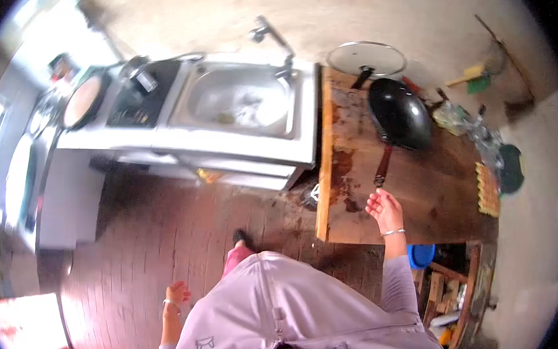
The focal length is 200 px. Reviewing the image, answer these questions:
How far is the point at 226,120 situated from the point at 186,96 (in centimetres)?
20.4

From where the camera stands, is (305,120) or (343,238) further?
(305,120)

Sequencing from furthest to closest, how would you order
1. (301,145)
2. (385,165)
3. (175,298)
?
1. (301,145)
2. (385,165)
3. (175,298)

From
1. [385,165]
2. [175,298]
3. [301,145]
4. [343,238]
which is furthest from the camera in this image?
[301,145]

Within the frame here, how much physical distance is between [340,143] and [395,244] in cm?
43.4

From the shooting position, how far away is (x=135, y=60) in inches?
24.37

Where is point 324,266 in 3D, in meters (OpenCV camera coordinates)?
(0.329, 0.648, 1.307)

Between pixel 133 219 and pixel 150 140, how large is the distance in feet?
3.115

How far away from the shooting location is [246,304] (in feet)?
0.794

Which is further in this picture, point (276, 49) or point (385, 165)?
point (276, 49)

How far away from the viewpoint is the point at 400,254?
36.2 cm

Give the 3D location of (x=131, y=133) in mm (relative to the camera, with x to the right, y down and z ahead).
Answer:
(-602, -177, 659)

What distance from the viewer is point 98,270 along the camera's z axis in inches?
43.63

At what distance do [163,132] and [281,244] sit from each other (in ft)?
3.191

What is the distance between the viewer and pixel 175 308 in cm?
39.1

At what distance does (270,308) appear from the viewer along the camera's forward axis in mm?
233

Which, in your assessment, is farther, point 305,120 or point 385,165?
point 305,120

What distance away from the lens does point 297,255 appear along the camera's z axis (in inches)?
50.73

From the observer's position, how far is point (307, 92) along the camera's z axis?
77.4 cm

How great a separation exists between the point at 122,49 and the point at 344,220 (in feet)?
4.238

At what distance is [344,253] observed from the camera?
1.283m

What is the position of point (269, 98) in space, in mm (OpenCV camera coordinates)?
(-39, -329, 842)

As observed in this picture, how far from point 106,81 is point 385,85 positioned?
1347 millimetres
